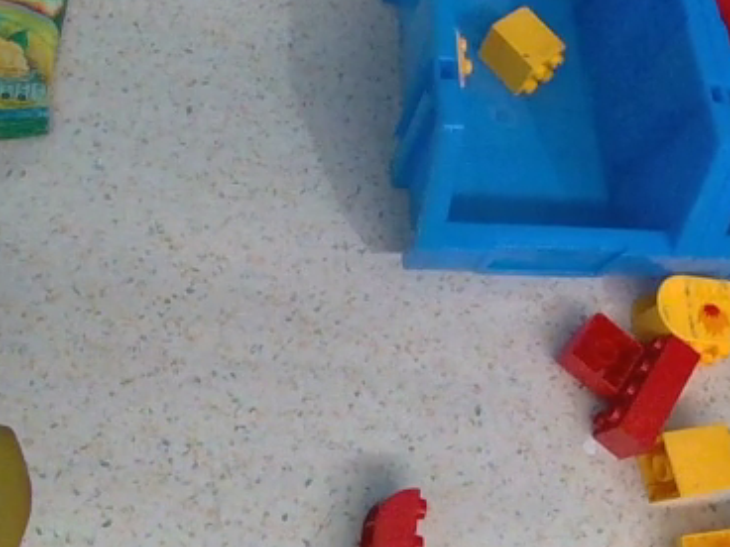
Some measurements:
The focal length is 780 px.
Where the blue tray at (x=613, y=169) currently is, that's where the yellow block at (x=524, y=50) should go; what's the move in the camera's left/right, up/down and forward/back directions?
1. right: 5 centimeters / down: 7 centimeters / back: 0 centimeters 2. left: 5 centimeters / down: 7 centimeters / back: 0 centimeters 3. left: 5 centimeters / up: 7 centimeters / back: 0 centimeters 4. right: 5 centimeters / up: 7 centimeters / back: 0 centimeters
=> 1. right: 5 centimeters / down: 7 centimeters / back: 0 centimeters
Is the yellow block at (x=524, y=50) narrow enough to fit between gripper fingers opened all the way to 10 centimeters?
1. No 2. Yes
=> 2. Yes
